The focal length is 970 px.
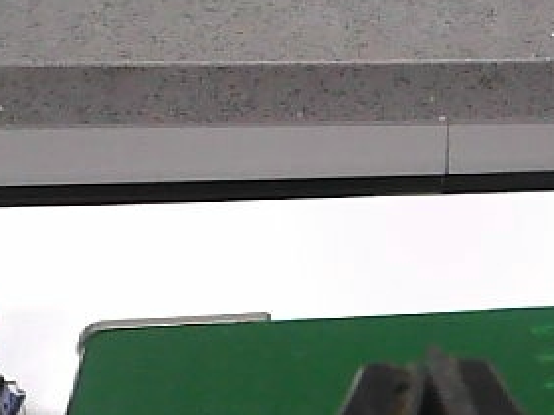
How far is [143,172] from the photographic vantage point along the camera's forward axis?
2.000 ft

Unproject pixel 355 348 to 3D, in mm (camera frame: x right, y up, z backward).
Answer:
(32, -59, -403)

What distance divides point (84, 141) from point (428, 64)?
208mm

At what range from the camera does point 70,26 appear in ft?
1.940

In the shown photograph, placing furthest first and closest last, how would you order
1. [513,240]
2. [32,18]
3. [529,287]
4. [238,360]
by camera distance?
[32,18], [513,240], [529,287], [238,360]

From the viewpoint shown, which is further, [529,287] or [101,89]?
[101,89]

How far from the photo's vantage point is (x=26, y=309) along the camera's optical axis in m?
0.540

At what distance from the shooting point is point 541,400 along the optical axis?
0.373 meters

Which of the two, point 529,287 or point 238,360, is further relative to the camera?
point 529,287

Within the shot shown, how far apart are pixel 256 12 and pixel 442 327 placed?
265mm

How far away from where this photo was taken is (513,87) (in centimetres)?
54.6

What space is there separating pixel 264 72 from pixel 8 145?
6.31 inches

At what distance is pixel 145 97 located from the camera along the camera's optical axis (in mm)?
566

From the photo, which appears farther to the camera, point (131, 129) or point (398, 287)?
point (131, 129)

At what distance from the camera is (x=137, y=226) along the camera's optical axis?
0.591 meters

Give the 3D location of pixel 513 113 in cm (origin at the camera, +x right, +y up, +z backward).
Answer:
(13.8, 5.5, -55.7)

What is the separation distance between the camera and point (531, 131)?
571 mm

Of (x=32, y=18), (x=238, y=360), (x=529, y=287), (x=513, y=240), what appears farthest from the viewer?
(x=32, y=18)

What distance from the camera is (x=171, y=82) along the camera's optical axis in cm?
55.8

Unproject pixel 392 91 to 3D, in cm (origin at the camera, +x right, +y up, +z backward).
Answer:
(6.6, 6.7, -55.4)

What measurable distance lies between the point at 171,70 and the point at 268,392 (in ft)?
0.750

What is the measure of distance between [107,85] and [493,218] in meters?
0.236

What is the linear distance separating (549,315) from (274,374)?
121mm
